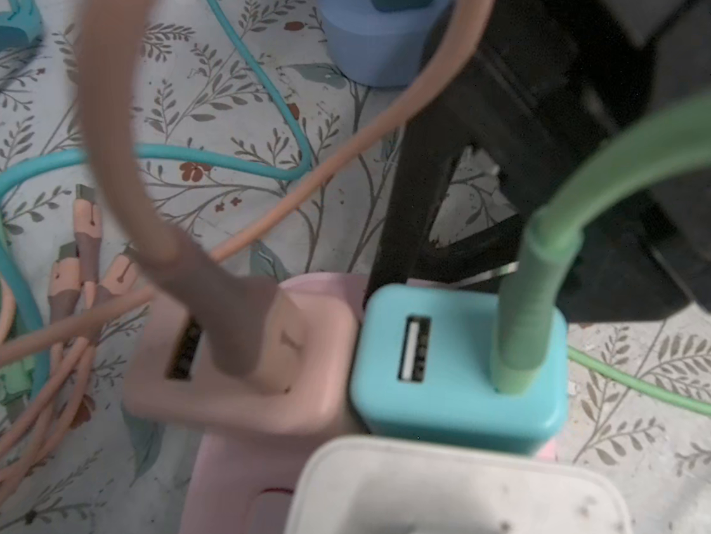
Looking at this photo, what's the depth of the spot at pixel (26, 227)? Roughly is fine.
Roughly 8 inches
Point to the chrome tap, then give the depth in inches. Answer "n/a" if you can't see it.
n/a
